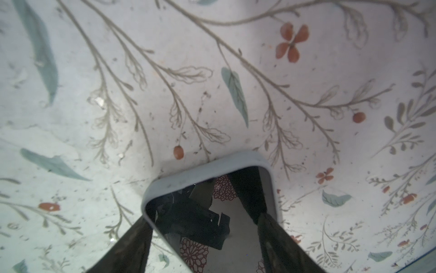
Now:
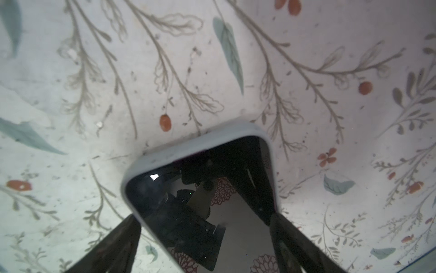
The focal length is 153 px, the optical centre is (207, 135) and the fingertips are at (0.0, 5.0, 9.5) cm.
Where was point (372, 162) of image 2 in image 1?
[367, 178]
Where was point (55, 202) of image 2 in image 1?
[79, 219]
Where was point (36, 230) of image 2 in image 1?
[62, 243]
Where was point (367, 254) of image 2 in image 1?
[365, 257]
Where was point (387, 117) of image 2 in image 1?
[380, 141]
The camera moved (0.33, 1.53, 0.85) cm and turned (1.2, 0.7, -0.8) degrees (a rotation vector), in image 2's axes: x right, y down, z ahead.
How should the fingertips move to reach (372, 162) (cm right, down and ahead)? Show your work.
Match in image 1: (367, 178)
Lens distortion: small
Without the rotation = (367, 178) rotated by (-1.2, -0.7, 0.8) degrees = (363, 183)
Disparity in y = 183 - 162 = 21 px
Pixels from centre = 183 - 135 = 48 px
Depth = (focal length * move down - pixels from centre * move ahead) / disparity = (153 * 1.53 - 48 * 0.85) / 21 = (234.09 - 40.8) / 21 = 193.29 / 21 = 9.2 cm
Right of the camera = (x - centre x) * depth / focal length = (372 - 207) * 9.2 / 153 = 9.9 cm
Down from the camera = (y - centre y) * depth / focal length = (162 - 135) * 9.2 / 153 = 1.6 cm
From the fingertips = (right, down, depth) - fingertips = (9.9, 1.6, 9.2) - (0.0, 5.0, 9.5) = (9.9, -3.4, -0.3) cm
Between the fingers? no
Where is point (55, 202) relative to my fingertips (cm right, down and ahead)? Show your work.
Match in image 1: (79, 219)
Lens distortion: small
Without the rotation = (79, 219) rotated by (-1.2, -0.7, 0.8) degrees = (73, 222)
Disparity in y = 222 - 202 = 20 px
Pixels from centre = 222 - 135 = 87 px
Depth = (focal length * move down - pixels from centre * move ahead) / disparity = (153 * 1.53 - 87 * 0.85) / 20 = (234.09 - 73.95) / 20 = 160.14 / 20 = 8.0 cm
Right of the camera ~ -8.0 cm
Down from the camera ~ 3.3 cm
From the fingertips = (right, down, depth) - fingertips = (-8.0, 3.3, 8.0) - (0.0, 5.0, 9.5) = (-8.0, -1.7, -1.5) cm
Between the fingers? no
